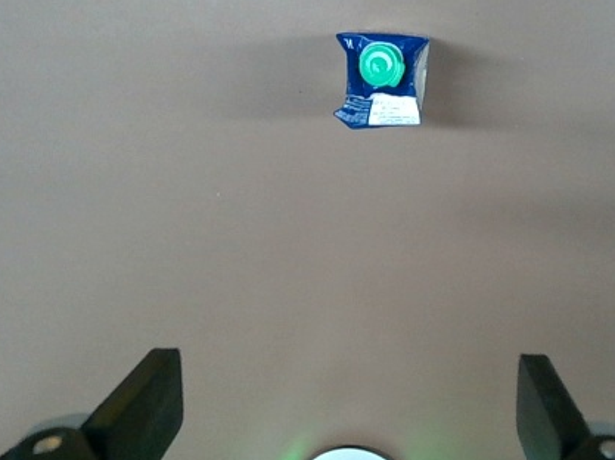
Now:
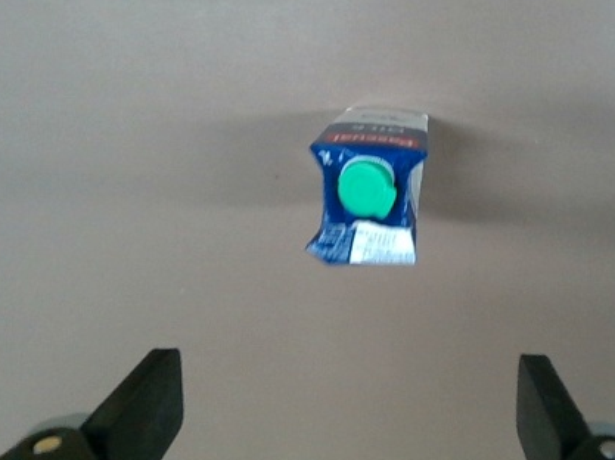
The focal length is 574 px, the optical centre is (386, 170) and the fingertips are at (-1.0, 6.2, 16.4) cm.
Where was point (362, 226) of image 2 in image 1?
[377, 97]
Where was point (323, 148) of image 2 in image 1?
[346, 36]
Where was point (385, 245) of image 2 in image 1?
[396, 111]
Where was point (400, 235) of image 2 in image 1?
[407, 102]
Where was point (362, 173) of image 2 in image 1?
[377, 53]
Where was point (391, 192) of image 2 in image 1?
[401, 66]
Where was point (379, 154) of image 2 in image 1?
[391, 40]
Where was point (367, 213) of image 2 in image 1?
[381, 84]
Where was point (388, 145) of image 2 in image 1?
[398, 35]
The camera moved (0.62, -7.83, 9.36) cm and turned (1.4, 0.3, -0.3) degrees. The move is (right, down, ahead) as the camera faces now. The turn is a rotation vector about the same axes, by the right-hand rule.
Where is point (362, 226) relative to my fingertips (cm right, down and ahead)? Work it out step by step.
Same point in image 1: (377, 97)
Lens distortion: small
Corrected for the turn = (377, 97) rotated by (-1.4, -0.3, 0.3) degrees = (374, 111)
Disparity in y = 111 - 226 = -115 px
Pixels from centre = 111 - 170 = -59 px
Depth = (focal length * move down - pixels from centre * move ahead) / disparity = (574 * (-7.83) - (-59) * 9.36) / (-115) = (-4494.42 - (-552.24)) / (-115) = -3942.18 / (-115) = 34.3 cm
Right of the camera = (x - centre x) * depth / focal length = (362 - 386) * 34.3 / 574 = -1.4 cm
Down from the camera = (y - centre y) * depth / focal length = (226 - 170) * 34.3 / 574 = 3.3 cm
From the fingertips = (right, down, depth) - fingertips = (-1.4, 3.3, 34.3) - (-1.0, 6.2, 16.4) = (-0.4, -2.9, 17.9) cm
Between the fingers? no
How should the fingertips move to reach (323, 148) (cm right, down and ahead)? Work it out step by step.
Same point in image 1: (346, 36)
Lens distortion: small
Corrected for the turn = (346, 36) rotated by (-1.4, -0.3, 0.3) degrees = (344, 50)
Disparity in y = 50 - 148 = -98 px
Pixels from centre = 50 - 170 = -120 px
Depth = (focal length * move down - pixels from centre * move ahead) / disparity = (574 * (-7.83) - (-120) * 9.36) / (-98) = (-4494.42 - (-1123.2)) / (-98) = -3371.22 / (-98) = 34.4 cm
Right of the camera = (x - centre x) * depth / focal length = (323 - 386) * 34.4 / 574 = -3.8 cm
Down from the camera = (y - centre y) * depth / focal length = (148 - 170) * 34.4 / 574 = -1.3 cm
From the fingertips = (right, down, depth) - fingertips = (-3.8, -1.3, 34.4) - (-1.0, 6.2, 16.4) = (-2.8, -7.5, 18.0) cm
Between the fingers? no
